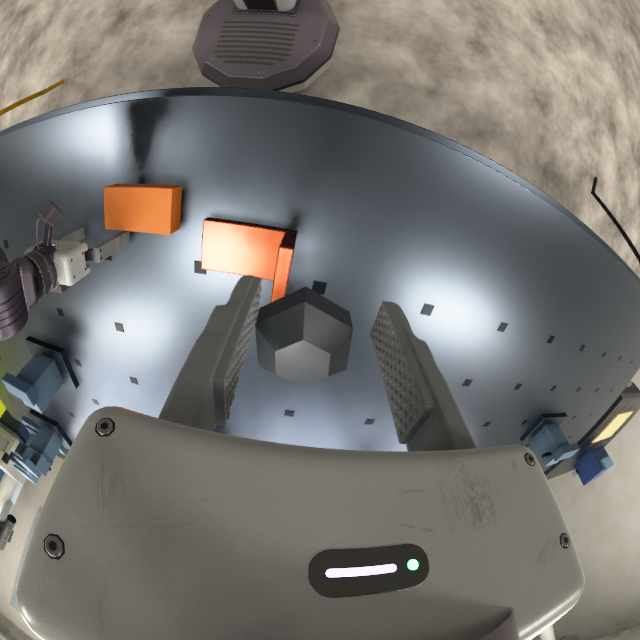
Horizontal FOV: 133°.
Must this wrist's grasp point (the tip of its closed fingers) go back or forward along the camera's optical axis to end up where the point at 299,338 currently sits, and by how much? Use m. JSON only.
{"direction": "back", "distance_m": 0.022}

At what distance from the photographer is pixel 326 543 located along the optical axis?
31 millimetres

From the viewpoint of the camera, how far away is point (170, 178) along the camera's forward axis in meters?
0.331

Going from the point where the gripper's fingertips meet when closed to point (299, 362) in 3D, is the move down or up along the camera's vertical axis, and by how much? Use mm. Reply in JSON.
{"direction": "down", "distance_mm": 31}

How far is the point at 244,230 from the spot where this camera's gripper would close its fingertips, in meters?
0.272

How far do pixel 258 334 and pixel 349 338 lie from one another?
45mm

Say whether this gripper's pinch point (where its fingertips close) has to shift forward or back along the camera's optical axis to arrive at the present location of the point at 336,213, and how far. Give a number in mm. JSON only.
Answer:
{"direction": "forward", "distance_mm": 229}

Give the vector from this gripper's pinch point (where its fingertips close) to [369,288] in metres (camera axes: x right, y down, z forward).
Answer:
(0.081, -0.041, 0.296)

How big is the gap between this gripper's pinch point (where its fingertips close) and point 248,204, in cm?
28.6

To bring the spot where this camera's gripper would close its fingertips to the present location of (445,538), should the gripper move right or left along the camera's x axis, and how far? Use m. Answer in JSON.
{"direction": "right", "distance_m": 0.022}

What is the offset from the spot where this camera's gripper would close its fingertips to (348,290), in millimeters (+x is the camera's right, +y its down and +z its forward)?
(47, -37, 297)

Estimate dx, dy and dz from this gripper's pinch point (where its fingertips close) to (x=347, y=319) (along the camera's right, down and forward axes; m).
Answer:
(0.015, 0.010, -0.006)

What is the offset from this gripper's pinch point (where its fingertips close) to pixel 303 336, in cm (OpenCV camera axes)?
(-0.7, 1.8, -2.2)

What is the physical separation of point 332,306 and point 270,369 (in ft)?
0.148

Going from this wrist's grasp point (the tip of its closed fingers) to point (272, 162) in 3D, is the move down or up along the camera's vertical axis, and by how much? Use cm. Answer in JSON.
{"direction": "up", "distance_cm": 20.6}

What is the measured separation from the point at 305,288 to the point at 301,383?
4.9 cm

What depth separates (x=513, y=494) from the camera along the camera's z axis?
4.1 cm

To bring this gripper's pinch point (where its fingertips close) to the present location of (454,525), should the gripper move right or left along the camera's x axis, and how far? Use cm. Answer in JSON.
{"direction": "right", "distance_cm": 2.4}

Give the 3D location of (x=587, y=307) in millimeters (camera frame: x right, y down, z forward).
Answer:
(686, -32, 468)

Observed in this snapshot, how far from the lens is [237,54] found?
596 mm
